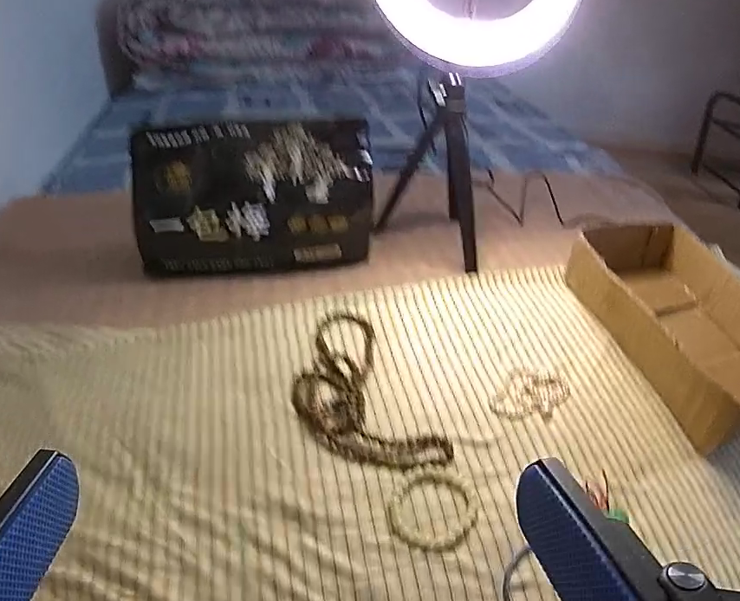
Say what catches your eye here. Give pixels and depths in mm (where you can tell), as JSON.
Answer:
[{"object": "yellow striped cloth", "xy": [134, 455], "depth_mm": 335}, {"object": "black printed bag", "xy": [251, 199], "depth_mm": 495}, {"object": "open cardboard box", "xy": [684, 329]}, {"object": "pale bead string", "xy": [530, 391]}, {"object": "long brown bead necklace", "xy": [342, 398]}, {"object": "folded quilt", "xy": [238, 17], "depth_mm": 1078}]

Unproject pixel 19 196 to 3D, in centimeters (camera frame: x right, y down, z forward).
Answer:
(-49.4, -15.3, 63.3)

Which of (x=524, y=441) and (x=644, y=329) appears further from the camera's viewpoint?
(x=644, y=329)

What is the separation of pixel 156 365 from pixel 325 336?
0.145 metres

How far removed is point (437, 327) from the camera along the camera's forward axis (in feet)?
1.569

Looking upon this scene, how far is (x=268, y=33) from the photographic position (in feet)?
3.678

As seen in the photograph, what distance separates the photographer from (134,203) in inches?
18.27

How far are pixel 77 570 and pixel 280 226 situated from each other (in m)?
0.355

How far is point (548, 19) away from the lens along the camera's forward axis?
469mm

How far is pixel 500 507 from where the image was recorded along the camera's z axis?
33.3cm

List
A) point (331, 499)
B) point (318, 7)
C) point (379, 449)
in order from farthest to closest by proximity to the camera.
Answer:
point (318, 7) → point (379, 449) → point (331, 499)

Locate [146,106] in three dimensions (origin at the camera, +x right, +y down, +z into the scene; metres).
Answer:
(-0.473, -0.429, 1.035)

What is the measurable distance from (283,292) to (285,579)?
28.8 cm

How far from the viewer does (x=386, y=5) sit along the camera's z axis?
0.401 meters

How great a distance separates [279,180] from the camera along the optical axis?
49.9cm

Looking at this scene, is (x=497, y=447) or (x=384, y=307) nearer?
(x=497, y=447)

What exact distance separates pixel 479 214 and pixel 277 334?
0.339 m

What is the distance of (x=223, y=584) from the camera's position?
27.2 centimetres
